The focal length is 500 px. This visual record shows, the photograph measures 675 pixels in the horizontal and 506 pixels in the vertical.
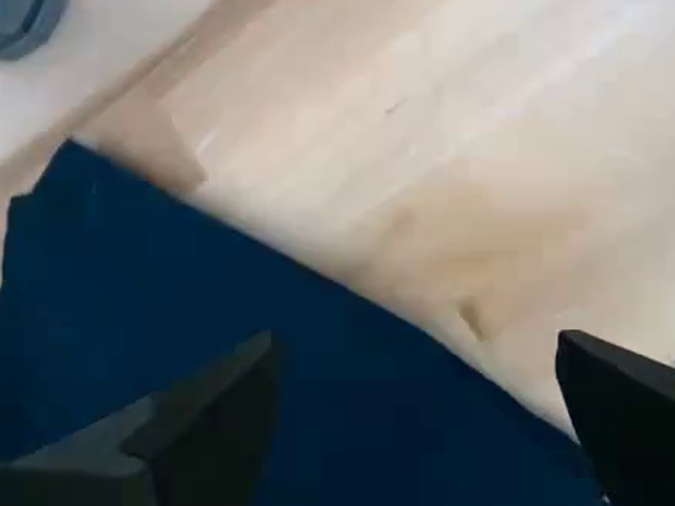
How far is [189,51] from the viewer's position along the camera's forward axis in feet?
0.63

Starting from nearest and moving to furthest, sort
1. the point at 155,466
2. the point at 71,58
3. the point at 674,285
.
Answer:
1. the point at 155,466
2. the point at 674,285
3. the point at 71,58

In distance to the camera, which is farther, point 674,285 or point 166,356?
point 166,356

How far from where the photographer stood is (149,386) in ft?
0.68

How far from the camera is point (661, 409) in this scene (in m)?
0.07

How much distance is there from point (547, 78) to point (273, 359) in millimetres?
139

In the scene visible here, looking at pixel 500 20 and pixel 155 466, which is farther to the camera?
pixel 500 20

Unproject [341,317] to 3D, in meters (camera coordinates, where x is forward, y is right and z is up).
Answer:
(0.189, 0.002, -0.025)

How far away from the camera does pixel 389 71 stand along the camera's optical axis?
0.18 metres

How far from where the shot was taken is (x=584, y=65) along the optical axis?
16.9 centimetres

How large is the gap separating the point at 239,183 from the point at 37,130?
85 millimetres

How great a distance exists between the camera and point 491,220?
17.8 centimetres

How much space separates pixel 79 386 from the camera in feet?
0.69

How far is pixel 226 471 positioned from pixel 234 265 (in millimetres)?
123

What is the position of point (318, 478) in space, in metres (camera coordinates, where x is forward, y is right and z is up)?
(0.195, -0.007, -0.089)

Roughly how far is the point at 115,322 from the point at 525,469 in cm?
16.8

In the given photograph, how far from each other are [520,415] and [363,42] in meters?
0.15

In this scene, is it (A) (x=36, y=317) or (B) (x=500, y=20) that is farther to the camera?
(A) (x=36, y=317)

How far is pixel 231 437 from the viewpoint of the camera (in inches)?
3.11

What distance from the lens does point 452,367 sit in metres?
0.18

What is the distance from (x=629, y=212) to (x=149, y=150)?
17.9cm

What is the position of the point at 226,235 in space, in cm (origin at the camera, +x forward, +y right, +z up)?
(19.5, -4.2, 0.6)

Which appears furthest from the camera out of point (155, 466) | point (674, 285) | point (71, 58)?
point (71, 58)
